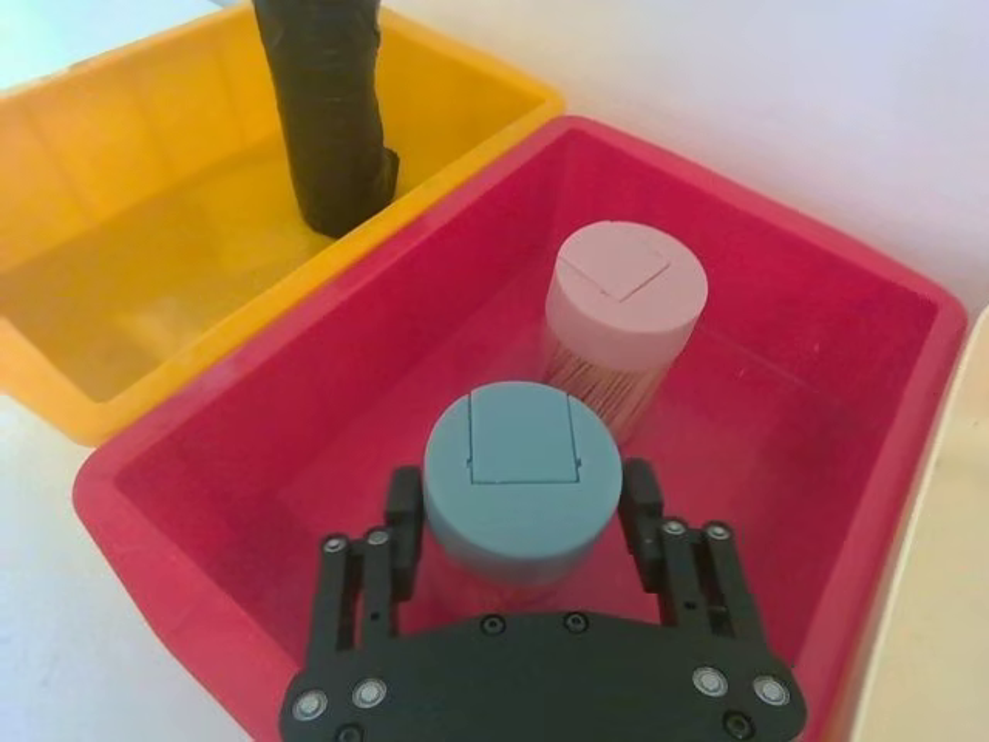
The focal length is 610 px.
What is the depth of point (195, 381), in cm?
17.1
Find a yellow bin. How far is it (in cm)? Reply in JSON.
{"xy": [93, 172], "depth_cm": 28.8}
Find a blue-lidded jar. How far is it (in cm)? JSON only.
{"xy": [521, 481], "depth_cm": 15.4}
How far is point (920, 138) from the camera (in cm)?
22.7
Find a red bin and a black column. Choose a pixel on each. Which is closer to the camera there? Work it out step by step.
Red bin: pixel (184, 466), depth ≈ 17.4 cm
Black column: pixel (329, 108), depth ≈ 25.0 cm
Depths: 17.4 < 25.0
Answer: red bin
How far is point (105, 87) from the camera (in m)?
0.27
